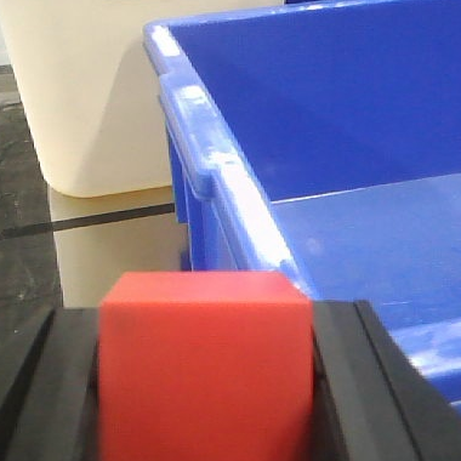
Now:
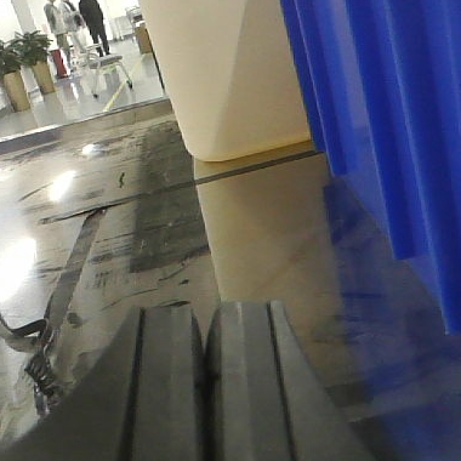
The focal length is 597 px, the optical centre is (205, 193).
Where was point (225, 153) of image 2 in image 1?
[85, 191]
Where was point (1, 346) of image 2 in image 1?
out of view
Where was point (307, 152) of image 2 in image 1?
[168, 207]
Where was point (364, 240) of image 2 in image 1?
hidden
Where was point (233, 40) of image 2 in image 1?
[105, 90]
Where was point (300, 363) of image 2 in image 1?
on the gripper
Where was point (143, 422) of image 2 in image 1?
on the gripper
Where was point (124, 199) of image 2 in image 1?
out of view
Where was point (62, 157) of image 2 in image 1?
out of view
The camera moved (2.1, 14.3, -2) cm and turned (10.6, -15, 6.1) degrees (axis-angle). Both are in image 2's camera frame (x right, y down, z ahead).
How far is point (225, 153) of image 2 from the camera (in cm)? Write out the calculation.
Match in image 1: (85, 191)
Lens distortion: small
With the camera's turn undone = (85, 191) rotated by (-10.6, 15, -6.1) degrees = (249, 307)
Disparity in y = 307 − 153 = 154 px
Pixels from centre = 307 − 193 = 114 px
Depth = (focal length × move down − pixels from centre × move ahead) ÷ disparity = (597 × 14.3 − 114 × (-2)) ÷ 154 = (8537.1 − (-228)) ÷ 154 = 8765.1 ÷ 154 = 56.9 cm
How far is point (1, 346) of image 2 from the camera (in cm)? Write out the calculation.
Match in image 1: out of view, so can't triangulate
Depth ≈ 34.4 cm
